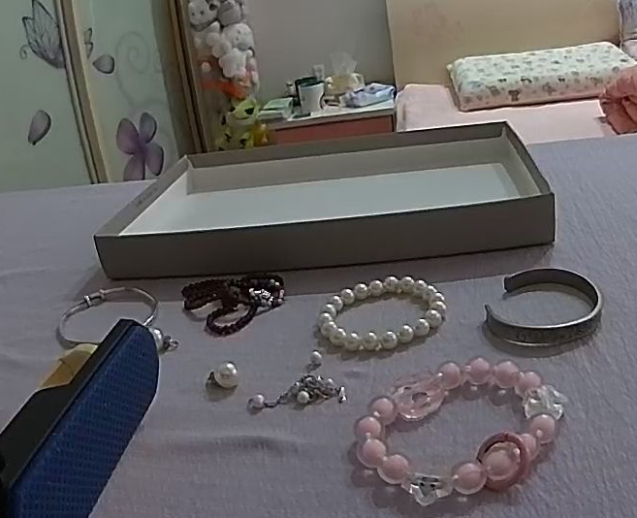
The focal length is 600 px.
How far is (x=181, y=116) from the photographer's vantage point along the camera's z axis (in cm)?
241.3

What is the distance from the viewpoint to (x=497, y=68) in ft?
6.482

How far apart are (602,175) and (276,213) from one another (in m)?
0.278

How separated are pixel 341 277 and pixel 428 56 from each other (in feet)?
6.738

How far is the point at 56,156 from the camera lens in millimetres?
1566

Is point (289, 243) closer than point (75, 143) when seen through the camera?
Yes

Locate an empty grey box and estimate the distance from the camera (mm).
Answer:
[332, 242], 388 mm

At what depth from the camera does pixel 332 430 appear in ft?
0.839

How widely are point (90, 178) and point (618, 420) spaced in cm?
175.9

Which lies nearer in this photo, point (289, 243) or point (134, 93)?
point (289, 243)

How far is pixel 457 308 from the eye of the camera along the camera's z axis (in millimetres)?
327

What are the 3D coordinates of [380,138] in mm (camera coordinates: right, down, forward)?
(59, -116, 565)

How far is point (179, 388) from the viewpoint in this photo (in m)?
0.301

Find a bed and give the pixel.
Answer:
(603, 92)

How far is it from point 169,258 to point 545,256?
0.829 ft

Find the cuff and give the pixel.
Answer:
(545, 322)

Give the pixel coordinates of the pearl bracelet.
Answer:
(382,315)

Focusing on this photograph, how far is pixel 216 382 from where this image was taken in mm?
301

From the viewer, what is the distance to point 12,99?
4.490ft

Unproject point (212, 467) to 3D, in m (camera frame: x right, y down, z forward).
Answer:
(-0.047, 0.090, 0.244)

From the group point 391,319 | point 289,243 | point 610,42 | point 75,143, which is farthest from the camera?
point 610,42

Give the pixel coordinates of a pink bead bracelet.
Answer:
(458, 437)
